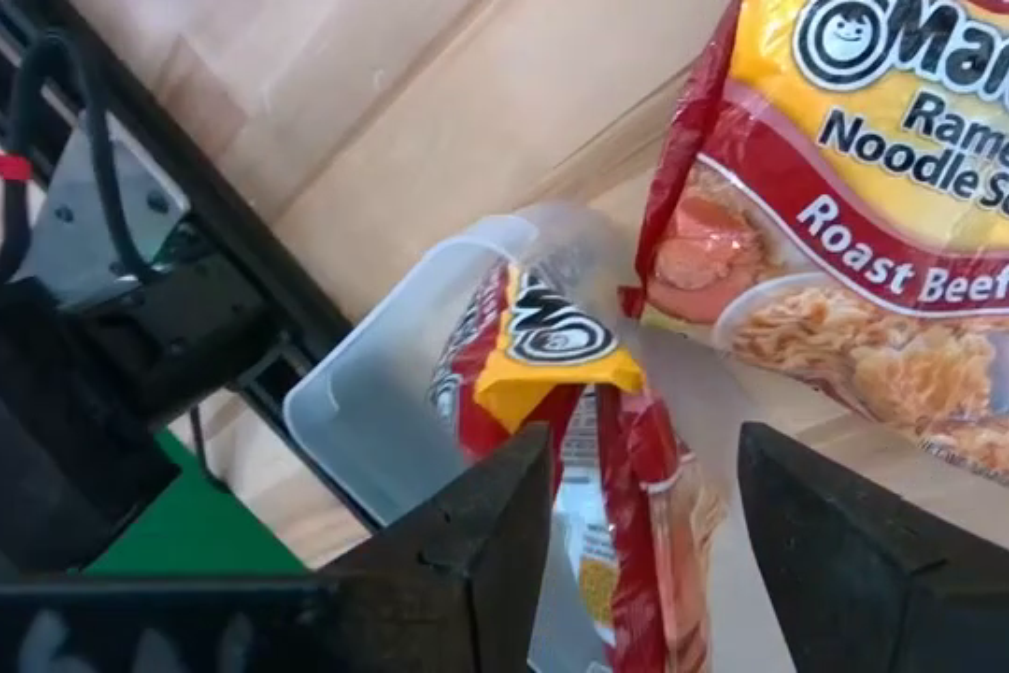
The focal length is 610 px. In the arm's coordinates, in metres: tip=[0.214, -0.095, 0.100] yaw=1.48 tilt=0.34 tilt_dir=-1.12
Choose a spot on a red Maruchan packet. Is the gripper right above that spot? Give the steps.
Red Maruchan packet: pixel (585, 421)
Going straight down, the gripper lands at: (659, 413)
Error right in the picture ~ -0.015 m
Error up in the picture ~ -0.004 m
Picture right, in the arm's axes = (cos(yaw), sin(yaw)) = (cos(1.48), sin(1.48)) = (0.091, 0.996)
Picture up, in the arm's axes = (-sin(yaw), cos(yaw)) = (-0.996, 0.091)
Move = error right * picture right + error up * picture up = -0.015 * (0.091, 0.996) + (-0.004) * (-0.996, 0.091) = (0.003, -0.015) m
Goal = tip + move = (0.214, -0.095) + (0.003, -0.015) = (0.217, -0.110) m
Length of the move = sqrt(0.003**2 + (-0.015)**2) = 0.015 m
Lined up (within 0.02 m)? 0.015 < 0.02, so yes
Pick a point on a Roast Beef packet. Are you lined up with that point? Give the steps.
Roast Beef packet: pixel (923, 223)
Going straight down, the gripper lands at: (659, 413)
Error right in the picture ~ 0.054 m
Error up in the picture ~ 0.020 m
Picture right, in the arm's axes = (cos(yaw), sin(yaw)) = (cos(1.48), sin(1.48)) = (0.091, 0.996)
Picture up, in the arm's axes = (-sin(yaw), cos(yaw)) = (-0.996, 0.091)
Move = error right * picture right + error up * picture up = 0.054 * (0.091, 0.996) + 0.020 * (-0.996, 0.091) = (-0.015, 0.056) m
Goal = tip + move = (0.214, -0.095) + (-0.015, 0.056) = (0.199, -0.039) m
Length of the move = sqrt((-0.015)**2 + 0.056**2) = 0.058 m
Lined up (within 0.02 m)? 0.058 >= 0.02, so no
